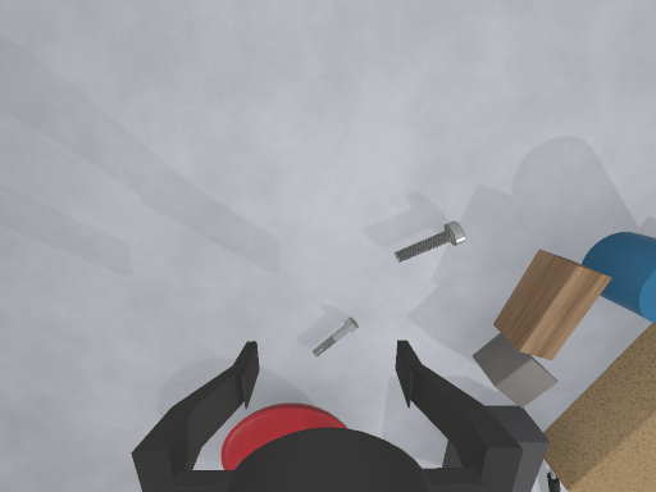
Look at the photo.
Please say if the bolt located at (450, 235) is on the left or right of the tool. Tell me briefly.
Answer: Going by the photo, right.
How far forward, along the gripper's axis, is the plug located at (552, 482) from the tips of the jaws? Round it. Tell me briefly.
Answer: The plug located at (552, 482) is 4 centimetres ahead.
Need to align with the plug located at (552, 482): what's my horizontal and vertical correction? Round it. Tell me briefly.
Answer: Move 21 centimetres to the right and 17 centimetres down.
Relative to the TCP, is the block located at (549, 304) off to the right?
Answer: yes
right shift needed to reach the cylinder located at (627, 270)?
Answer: yes
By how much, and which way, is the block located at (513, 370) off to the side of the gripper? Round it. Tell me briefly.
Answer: Maybe 12 centimetres to the right.
